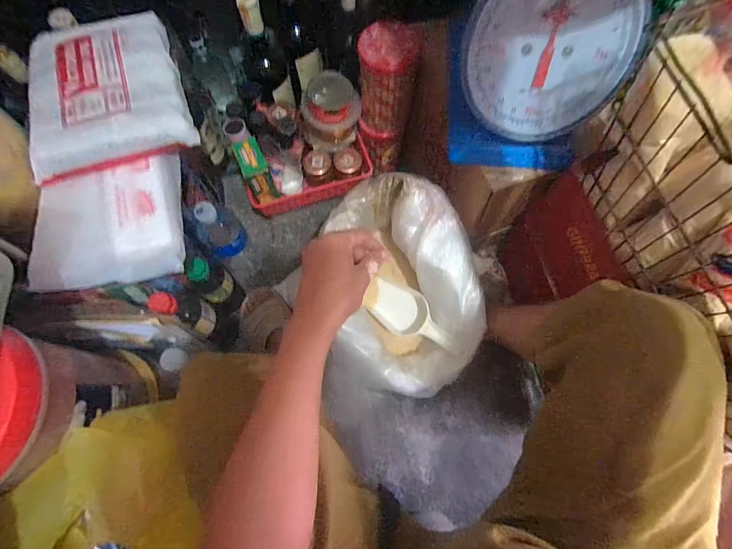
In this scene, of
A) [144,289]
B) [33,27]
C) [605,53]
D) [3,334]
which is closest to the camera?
[3,334]

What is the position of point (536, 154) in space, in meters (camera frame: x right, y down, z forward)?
(0.254, -0.179, 0.539)

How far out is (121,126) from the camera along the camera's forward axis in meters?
0.47

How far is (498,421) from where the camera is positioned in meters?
0.75

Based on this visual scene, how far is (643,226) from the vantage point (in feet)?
1.35

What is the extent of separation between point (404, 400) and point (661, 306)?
51.5 centimetres

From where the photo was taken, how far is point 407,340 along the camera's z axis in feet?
2.41

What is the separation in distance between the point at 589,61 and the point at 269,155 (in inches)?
21.56

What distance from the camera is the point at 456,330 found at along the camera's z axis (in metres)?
0.64

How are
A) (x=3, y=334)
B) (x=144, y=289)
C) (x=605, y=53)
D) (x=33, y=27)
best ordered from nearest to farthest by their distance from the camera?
(x=3, y=334) < (x=605, y=53) < (x=144, y=289) < (x=33, y=27)

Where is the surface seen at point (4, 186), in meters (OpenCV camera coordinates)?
(-0.431, -0.105, 0.432)

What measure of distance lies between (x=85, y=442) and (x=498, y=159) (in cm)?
59.1

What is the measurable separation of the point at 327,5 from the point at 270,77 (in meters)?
0.18

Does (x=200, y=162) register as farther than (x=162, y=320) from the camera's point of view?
Yes

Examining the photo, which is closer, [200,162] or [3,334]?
[3,334]

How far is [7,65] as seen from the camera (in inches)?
22.44

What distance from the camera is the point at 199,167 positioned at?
763mm

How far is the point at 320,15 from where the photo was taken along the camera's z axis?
74.2cm

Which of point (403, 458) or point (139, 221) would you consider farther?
point (403, 458)

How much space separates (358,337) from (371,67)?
455 mm

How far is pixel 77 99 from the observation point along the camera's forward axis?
47.5cm

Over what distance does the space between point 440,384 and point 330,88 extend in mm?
580

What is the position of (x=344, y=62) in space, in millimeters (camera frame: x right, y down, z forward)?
(-49, -482, 823)
